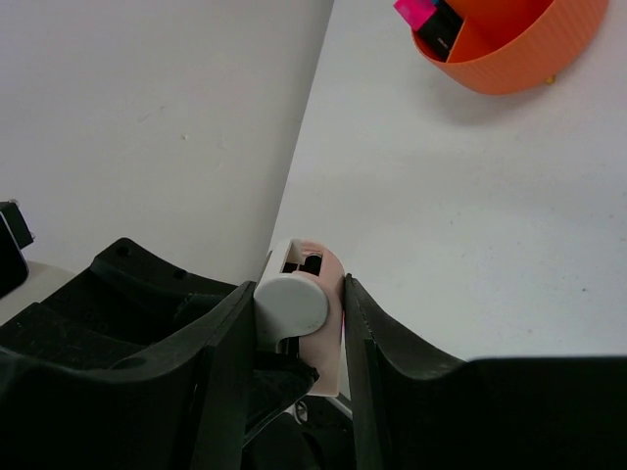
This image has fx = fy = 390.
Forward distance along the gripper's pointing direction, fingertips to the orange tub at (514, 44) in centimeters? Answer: Roughly 22.0 cm
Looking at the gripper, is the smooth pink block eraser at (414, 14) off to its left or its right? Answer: Right
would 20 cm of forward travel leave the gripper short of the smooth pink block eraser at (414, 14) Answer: Yes
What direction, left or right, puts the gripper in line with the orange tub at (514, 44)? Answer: Right
